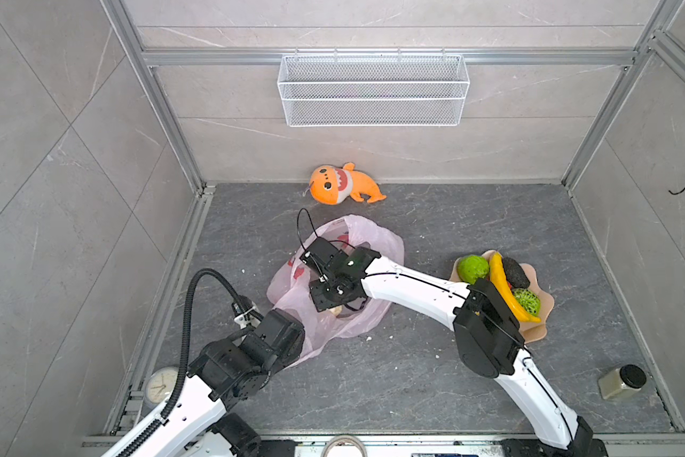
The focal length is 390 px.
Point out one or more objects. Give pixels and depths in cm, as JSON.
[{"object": "green fruit in bag", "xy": [527, 299], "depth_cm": 88.5}, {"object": "banana in bag", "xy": [497, 260], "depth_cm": 94.5}, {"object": "dark avocado", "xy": [517, 278], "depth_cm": 93.2}, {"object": "green round guava fruit", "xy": [470, 268], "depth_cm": 92.4}, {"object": "pink shell-shaped plate", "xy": [532, 332], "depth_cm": 88.7}, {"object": "roll of clear tape", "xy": [343, 437], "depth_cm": 76.1}]
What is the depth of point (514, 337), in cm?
59.4
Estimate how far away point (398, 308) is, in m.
0.958
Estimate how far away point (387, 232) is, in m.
0.840
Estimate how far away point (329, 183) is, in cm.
111.0
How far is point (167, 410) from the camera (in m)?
0.475
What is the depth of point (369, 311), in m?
0.818
